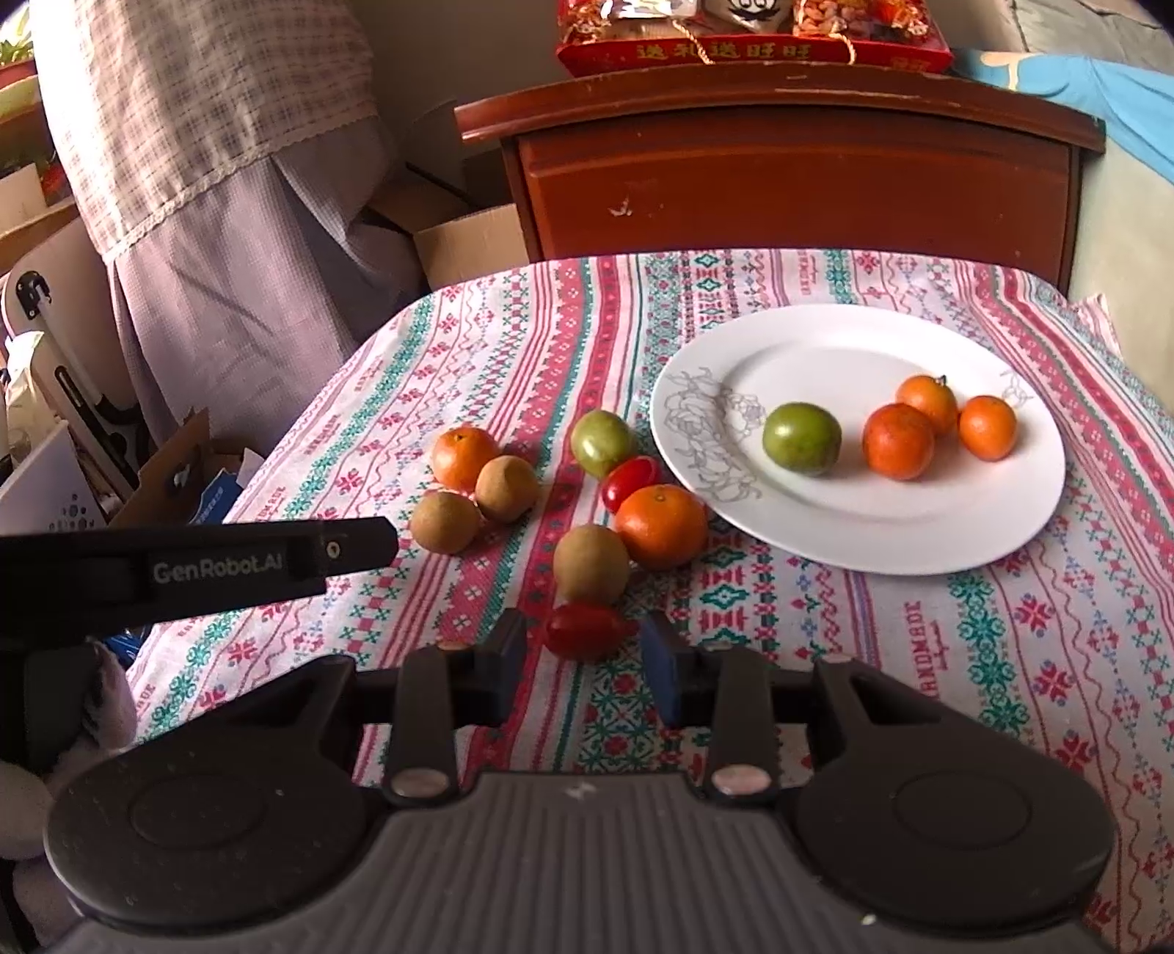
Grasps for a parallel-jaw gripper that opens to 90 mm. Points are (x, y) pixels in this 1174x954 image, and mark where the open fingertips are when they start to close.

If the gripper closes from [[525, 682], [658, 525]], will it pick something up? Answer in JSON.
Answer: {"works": false, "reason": "blocked"}

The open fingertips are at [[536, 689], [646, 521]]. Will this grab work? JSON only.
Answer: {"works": false, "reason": "blocked"}

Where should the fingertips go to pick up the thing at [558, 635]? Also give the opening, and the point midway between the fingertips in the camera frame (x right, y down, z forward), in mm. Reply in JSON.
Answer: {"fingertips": [[528, 608], [662, 602]], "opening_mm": 48, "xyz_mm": [5, 38, 187]}

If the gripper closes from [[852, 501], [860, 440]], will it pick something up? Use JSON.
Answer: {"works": false, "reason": "slips"}

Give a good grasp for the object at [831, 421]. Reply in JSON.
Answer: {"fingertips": [[739, 460], [858, 478]]}

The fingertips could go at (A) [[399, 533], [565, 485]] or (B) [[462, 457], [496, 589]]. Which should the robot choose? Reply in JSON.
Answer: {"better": "A", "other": "slips"}

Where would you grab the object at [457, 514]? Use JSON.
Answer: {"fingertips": [[396, 564], [561, 471]]}

